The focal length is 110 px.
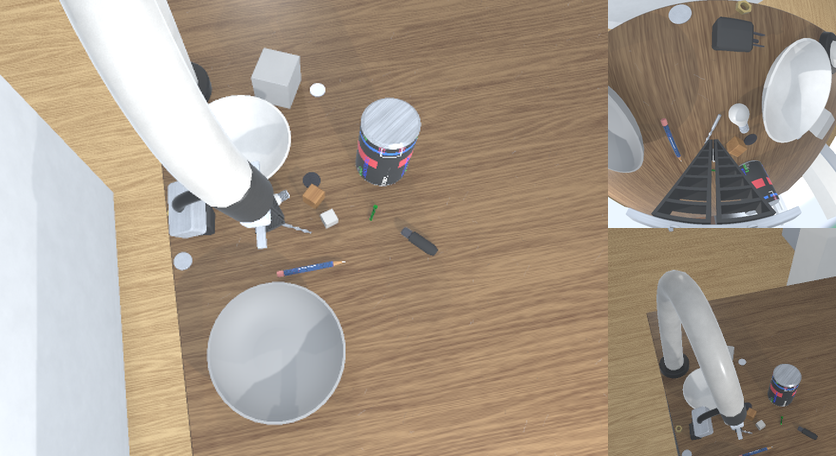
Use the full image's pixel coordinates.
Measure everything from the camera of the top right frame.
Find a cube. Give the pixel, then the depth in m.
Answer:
[736, 146], 0.165 m

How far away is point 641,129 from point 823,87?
304 millimetres

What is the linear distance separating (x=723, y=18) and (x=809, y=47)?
117 millimetres

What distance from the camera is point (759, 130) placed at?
0.623 feet

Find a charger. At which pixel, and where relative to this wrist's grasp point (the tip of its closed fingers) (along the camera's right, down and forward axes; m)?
(734, 35), offset (0.021, -0.098, -0.042)

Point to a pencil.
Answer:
(670, 138)

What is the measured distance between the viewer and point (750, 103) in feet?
0.52

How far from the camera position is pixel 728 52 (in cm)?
11.6

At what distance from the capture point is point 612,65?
0.08 meters

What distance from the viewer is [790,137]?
0.16 meters

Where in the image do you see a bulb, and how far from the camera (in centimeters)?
(740, 116), 13.2 centimeters

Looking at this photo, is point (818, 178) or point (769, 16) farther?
point (818, 178)

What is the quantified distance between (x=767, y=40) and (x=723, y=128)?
0.14 metres

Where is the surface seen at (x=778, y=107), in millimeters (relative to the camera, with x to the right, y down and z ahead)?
(93, -10, 169)

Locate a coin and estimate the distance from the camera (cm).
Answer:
(750, 139), 19.3 cm

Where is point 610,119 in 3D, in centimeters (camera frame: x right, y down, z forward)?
(-16.6, 0.8, 11.0)

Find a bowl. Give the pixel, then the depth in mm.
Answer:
[796,90], 162 mm

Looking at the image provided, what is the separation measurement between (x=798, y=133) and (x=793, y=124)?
18 mm

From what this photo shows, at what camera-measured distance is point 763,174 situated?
20.0cm

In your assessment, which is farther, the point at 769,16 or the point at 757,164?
the point at 757,164

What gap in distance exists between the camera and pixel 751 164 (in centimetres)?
22.1

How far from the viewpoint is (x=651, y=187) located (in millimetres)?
228

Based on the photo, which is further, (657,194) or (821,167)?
(821,167)
